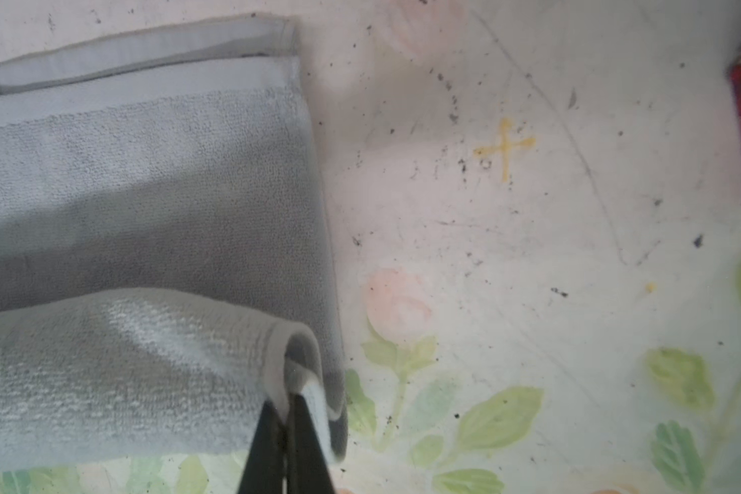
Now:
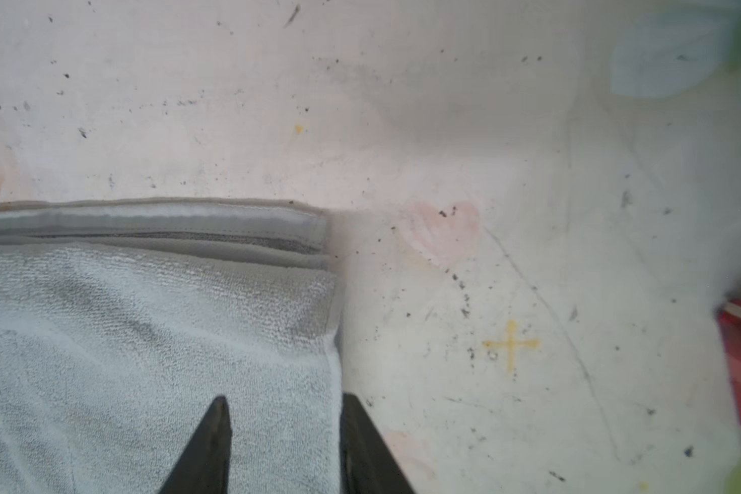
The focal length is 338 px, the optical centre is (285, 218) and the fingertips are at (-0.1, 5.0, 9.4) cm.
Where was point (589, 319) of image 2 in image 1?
[590, 104]
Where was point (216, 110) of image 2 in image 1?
out of view
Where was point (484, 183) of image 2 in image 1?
out of view
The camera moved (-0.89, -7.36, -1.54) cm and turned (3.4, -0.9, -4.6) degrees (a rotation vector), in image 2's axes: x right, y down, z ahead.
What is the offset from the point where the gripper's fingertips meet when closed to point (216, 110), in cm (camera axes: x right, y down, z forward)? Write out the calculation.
Match in image 1: out of view, so can't triangulate
Depth by eye ≈ 18.0 cm
Right of the camera ≈ -3.7 cm
Down from the camera ≈ -5.4 cm
Offset = (right, down, depth) - fingertips = (-3.7, -5.4, 18.0) - (-0.1, 5.0, 9.4) = (-3.6, -10.4, 8.6) cm
Would closing now pinch that exact spot? no
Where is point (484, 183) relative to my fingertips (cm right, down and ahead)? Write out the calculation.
Match in image 1: out of view, so can't triangulate
Depth by eye ≈ 16.3 cm
Right of the camera = (x - centre x) × depth / focal length = (484 - 285) × 16.3 / 338 = 9.6 cm
Down from the camera = (y - centre y) × depth / focal length = (183 - 218) × 16.3 / 338 = -1.7 cm
Offset = (right, down, depth) - fingertips = (9.6, -1.7, 16.3) - (-0.1, 5.0, 9.4) = (9.7, -6.7, 6.9) cm
Would closing now pinch that exact spot? no
